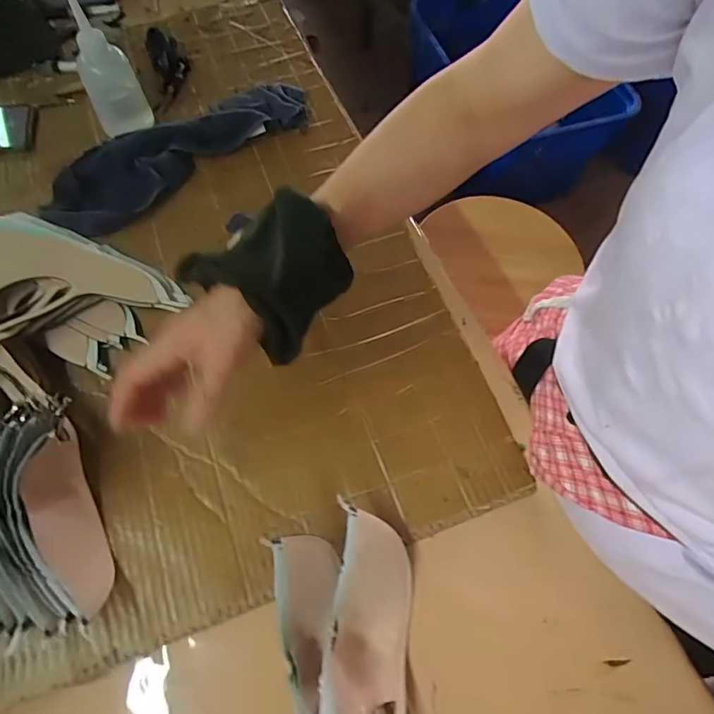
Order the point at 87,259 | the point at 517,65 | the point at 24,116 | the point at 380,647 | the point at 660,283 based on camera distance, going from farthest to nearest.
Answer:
the point at 24,116
the point at 87,259
the point at 380,647
the point at 517,65
the point at 660,283

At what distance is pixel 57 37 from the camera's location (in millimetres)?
723

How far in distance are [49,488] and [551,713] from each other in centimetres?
45.4

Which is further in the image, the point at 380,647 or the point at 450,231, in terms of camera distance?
the point at 450,231

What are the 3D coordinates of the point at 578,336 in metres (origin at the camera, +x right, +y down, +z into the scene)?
(0.158, -0.014, 0.350)

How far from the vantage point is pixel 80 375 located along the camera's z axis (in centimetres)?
49.8

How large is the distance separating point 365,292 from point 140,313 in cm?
24.4

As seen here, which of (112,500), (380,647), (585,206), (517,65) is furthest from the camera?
(585,206)

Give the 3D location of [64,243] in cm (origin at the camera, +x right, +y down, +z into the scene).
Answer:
(-31.7, -12.3, 53.2)

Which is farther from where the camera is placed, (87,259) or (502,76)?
(87,259)

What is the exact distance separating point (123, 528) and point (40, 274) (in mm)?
277

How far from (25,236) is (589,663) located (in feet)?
2.234

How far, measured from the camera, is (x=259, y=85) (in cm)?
68.0

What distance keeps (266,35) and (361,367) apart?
21.73 inches

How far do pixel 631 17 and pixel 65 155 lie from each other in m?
0.666

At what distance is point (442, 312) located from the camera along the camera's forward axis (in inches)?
21.24

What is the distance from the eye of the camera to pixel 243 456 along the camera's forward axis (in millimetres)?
471

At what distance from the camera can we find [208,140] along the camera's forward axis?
24.32 inches

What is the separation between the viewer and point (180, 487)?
18.18 inches

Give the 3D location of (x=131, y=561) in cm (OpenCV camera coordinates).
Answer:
(-19.7, 17.9, 42.9)

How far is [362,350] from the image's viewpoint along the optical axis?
0.523 metres

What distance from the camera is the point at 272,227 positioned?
33.1cm

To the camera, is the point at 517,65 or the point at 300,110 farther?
the point at 300,110
